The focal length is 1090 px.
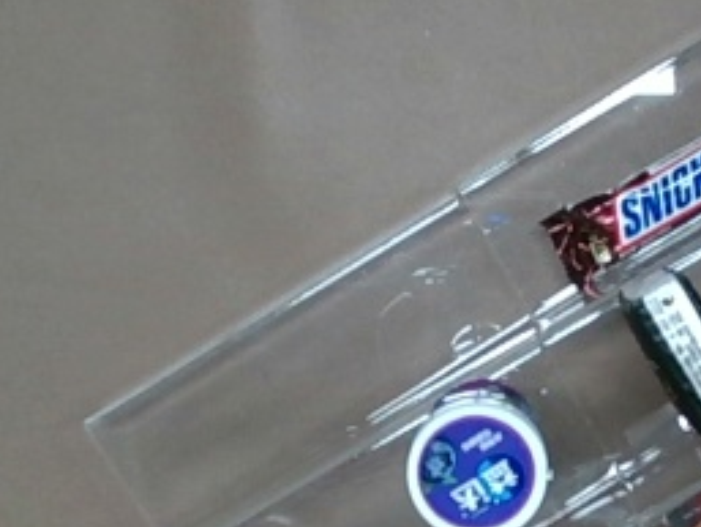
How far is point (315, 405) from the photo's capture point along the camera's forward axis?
584 millimetres

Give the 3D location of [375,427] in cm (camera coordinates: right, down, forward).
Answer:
(1.3, 8.7, 57.5)

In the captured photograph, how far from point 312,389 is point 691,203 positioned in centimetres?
24.0

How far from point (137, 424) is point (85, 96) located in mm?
171

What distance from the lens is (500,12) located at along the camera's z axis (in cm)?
56.7

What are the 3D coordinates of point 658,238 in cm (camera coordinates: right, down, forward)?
(12.4, -1.1, 43.0)

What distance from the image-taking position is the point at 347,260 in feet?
1.90

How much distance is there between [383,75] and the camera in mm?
577

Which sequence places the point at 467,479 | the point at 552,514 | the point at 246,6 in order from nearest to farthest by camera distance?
the point at 467,479
the point at 552,514
the point at 246,6

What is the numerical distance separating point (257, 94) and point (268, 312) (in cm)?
11.3

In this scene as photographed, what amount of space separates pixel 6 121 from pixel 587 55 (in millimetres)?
300

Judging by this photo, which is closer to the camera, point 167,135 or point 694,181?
point 694,181

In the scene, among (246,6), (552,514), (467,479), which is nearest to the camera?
(467,479)

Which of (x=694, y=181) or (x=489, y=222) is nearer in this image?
(x=694, y=181)

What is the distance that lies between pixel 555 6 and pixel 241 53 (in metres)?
0.16

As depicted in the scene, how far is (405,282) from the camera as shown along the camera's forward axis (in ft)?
1.88

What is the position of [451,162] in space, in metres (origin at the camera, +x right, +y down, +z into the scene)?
(0.053, -0.053, 0.571)

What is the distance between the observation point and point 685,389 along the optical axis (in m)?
0.41

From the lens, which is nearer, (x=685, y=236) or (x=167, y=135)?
(x=685, y=236)

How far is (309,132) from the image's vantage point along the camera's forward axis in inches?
22.97

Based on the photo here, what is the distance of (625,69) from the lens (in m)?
0.56

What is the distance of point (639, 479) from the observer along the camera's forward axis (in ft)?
1.79
